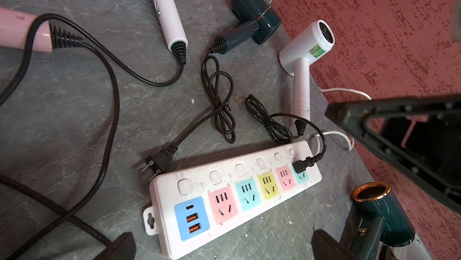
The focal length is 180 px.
With y pointing up, when moving the mouse from the dark green blow dryer to the black plug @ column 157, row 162, is the vertical offset positive or negative? Answer: positive
Which way should I push the dark green blow dryer to get it closer to the long white pastel-socket power strip: left or right, from the camera's view? Answer: left
Which direction would be a mistaken instruction for sliding from the black plug over to the dark green blow dryer in this image, left or right? Answer: left
Which of the dark green blow dryer or the black plug sits with a smaller gap to the image's upper border? Answer: the black plug
Of the statements the dark green blow dryer is nearer or the long white pastel-socket power strip is nearer, regarding closeness to the lens, which one is an error? Answer: the dark green blow dryer is nearer
